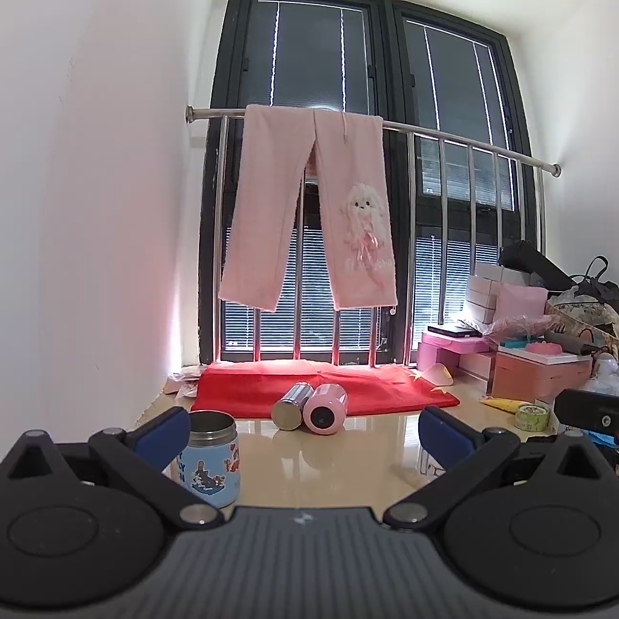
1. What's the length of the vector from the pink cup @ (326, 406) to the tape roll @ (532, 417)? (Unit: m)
0.437 meters
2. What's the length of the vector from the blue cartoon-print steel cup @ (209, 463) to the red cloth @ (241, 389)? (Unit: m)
0.479 meters
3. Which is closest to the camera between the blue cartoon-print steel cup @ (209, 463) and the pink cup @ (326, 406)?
It's the blue cartoon-print steel cup.
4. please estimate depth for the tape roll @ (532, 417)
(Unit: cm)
About 62.6 centimeters.
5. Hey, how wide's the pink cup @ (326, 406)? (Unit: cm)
Close to 7.8 centimeters.
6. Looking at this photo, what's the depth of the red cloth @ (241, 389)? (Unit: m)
Approximately 0.865 meters.
